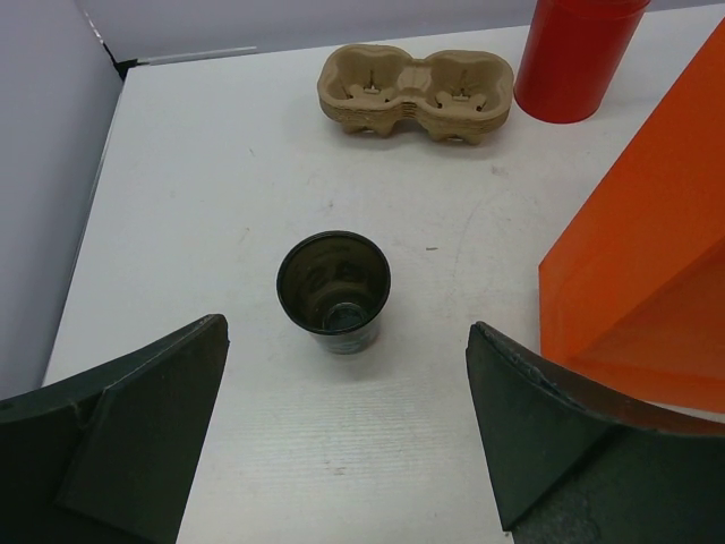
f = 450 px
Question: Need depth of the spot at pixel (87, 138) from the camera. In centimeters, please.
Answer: I'd say 58.5 cm.

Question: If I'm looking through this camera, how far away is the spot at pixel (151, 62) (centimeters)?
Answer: That's 67.1 cm.

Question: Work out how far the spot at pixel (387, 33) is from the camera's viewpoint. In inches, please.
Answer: Depth: 26.0 in.

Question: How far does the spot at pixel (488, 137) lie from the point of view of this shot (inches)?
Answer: Roughly 20.9 in from the viewpoint.

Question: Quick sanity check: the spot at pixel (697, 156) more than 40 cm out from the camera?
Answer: No

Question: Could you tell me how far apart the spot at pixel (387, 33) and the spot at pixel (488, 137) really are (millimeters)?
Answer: About 262 mm, straight-line.

